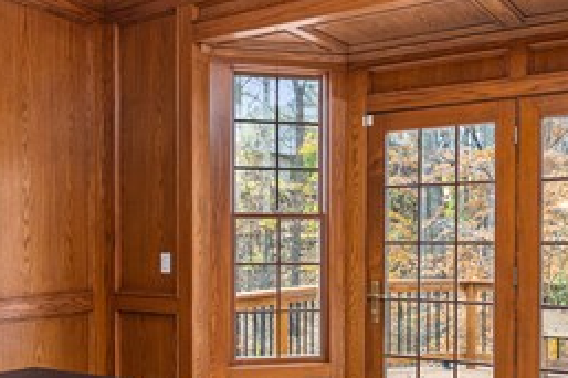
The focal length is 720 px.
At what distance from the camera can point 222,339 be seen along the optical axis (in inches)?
168

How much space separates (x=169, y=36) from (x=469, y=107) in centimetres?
180

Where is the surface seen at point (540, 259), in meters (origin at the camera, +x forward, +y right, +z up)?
(3.84, 1.40, -0.39)

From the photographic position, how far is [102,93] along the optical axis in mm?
4520

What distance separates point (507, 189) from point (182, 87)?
6.33ft

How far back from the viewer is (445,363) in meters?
4.11

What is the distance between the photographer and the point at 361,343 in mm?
4372

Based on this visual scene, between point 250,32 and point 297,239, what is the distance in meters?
1.28

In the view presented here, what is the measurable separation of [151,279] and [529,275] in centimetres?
218

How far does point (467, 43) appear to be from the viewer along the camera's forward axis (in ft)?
13.5

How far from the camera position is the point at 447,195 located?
13.7 feet

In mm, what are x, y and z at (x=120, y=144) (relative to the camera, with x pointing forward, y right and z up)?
(4487, -1004, 262)

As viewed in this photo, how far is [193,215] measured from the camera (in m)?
4.08

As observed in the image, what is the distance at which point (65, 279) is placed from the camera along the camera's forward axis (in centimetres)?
423

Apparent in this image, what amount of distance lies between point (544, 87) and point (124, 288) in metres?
2.71

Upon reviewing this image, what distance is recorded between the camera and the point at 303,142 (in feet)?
14.8

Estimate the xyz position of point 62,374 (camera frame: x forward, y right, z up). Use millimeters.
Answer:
(2249, -698, -592)

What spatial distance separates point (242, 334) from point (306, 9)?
1.94 meters
